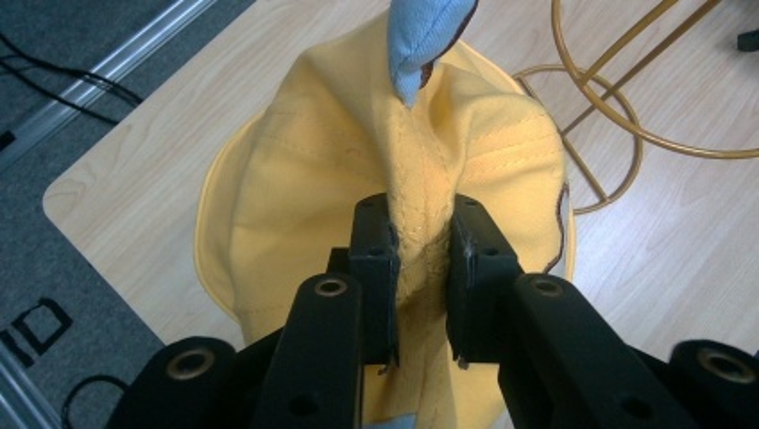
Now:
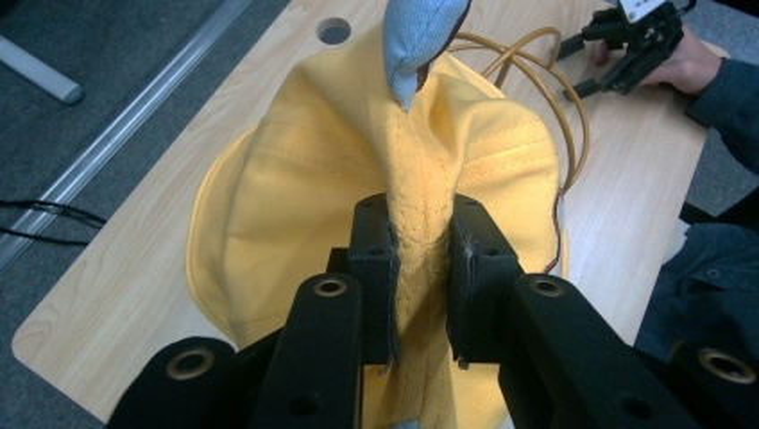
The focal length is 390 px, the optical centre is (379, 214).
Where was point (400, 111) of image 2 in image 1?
moved
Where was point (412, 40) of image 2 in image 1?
moved
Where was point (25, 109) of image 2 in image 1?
out of view
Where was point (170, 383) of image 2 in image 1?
on the gripper
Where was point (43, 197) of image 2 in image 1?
[94, 70]
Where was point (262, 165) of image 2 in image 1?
moved
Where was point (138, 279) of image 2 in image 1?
[185, 158]
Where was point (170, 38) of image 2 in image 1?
out of view
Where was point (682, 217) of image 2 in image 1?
out of view
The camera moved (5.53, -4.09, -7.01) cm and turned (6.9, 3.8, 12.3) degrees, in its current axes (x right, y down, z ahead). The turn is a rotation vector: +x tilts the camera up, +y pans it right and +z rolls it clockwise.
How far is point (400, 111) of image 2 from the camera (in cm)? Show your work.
Match in image 1: it moved, so can't triangulate
Estimated depth ≈ 9.5 cm
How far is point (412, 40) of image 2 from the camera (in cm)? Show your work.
Match in image 1: it moved, so can't triangulate
Estimated depth ≈ 8.2 cm
